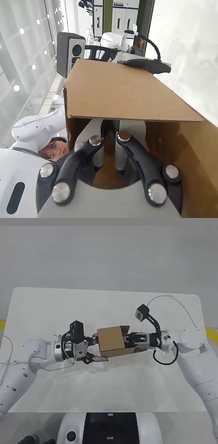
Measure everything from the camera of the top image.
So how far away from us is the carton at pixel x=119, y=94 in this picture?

83 mm.

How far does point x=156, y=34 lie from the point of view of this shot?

443 mm.

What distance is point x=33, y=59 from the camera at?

5015 mm.

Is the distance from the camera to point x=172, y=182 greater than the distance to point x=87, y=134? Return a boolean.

False

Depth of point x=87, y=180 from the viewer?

80 mm.

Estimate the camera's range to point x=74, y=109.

64 mm.

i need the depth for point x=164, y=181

68 mm.

